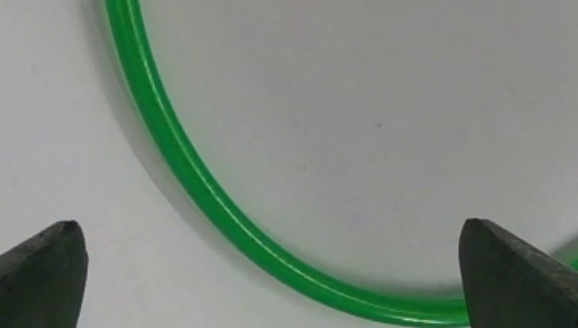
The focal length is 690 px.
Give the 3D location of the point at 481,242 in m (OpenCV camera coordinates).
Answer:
(0.038, 0.016, 0.136)

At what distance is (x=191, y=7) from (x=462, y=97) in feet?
0.40

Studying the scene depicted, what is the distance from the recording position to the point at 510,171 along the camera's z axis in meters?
0.31

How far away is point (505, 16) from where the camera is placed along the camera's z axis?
0.30 m

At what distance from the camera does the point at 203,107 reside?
26.0cm

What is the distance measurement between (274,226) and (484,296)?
0.15 metres

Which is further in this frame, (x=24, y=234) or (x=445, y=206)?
(x=445, y=206)

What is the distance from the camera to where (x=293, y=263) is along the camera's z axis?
0.28 m

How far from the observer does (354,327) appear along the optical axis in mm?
296

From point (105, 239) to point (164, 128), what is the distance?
4.8 centimetres

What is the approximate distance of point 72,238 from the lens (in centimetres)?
13.9

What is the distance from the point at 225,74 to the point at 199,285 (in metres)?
0.08

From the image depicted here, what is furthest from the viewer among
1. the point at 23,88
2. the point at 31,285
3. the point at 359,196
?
the point at 359,196

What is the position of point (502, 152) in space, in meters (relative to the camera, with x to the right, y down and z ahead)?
(0.095, -0.005, 0.307)

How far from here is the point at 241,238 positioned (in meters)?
0.27

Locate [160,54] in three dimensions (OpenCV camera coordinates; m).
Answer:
(-0.048, -0.040, 0.251)

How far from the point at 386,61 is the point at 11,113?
14.5cm

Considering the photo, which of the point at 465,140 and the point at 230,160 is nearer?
the point at 230,160

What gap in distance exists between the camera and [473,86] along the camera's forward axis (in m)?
0.30

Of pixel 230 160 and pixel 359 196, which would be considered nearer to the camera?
pixel 230 160

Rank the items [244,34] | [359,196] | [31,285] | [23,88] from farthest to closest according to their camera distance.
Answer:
[359,196] → [244,34] → [23,88] → [31,285]

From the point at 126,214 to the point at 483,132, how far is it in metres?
0.16

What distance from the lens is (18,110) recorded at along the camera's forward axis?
0.24 meters
